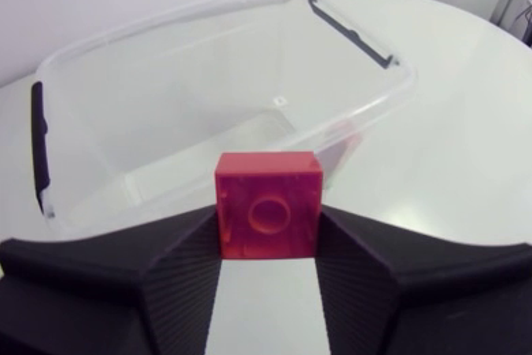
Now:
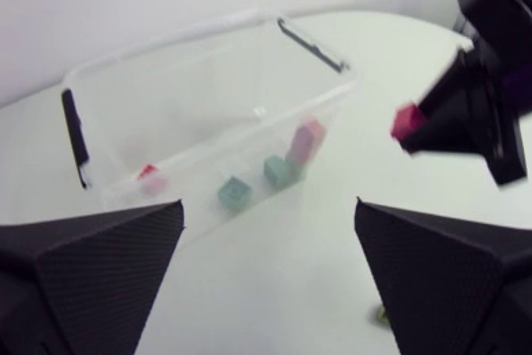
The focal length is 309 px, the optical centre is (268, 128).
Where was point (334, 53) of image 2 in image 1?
[379, 43]
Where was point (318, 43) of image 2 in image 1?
[358, 28]
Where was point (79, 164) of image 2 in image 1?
[39, 189]
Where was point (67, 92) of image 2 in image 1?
[38, 85]
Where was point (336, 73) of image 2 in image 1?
[381, 67]
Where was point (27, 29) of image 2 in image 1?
[23, 4]
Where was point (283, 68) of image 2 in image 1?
[312, 56]
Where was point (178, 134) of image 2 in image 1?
[182, 129]
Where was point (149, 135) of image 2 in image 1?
[147, 131]
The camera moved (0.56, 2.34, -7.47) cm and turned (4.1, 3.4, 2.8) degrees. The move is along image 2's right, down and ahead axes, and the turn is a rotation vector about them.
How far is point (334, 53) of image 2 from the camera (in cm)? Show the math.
Same point in image 1: (379, 43)
Lens distortion: too large to triangulate
Depth ≈ 34.5 cm
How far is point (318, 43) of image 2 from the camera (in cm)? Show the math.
Same point in image 1: (358, 28)
Lens distortion: too large to triangulate
Depth ≈ 36.1 cm
